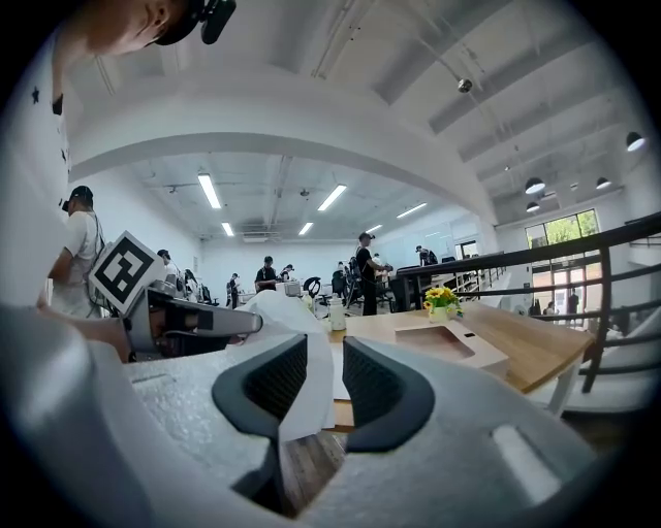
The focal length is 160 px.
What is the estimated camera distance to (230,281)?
513.9 centimetres

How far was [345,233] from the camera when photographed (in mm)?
6629

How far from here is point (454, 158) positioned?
2.762 metres

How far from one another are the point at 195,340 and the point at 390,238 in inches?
254.28

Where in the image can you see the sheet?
[319, 373]

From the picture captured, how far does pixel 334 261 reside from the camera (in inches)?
235.23

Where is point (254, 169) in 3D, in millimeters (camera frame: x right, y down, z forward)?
(-1591, -1961, 2854)

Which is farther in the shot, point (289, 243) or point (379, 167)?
point (289, 243)

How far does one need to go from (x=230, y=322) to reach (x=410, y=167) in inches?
89.88

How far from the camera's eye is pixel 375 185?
160.63 inches

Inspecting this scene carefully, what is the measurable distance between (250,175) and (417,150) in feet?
10.848

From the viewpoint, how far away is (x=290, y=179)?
3459 millimetres

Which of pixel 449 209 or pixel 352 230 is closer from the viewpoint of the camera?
pixel 449 209

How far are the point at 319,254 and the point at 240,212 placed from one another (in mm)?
3137

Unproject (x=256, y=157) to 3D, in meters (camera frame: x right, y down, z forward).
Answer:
(-1.412, -2.029, 2.538)

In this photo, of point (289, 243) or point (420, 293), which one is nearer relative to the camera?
point (420, 293)

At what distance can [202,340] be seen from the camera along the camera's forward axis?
0.417 feet

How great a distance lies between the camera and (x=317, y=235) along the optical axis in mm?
6083
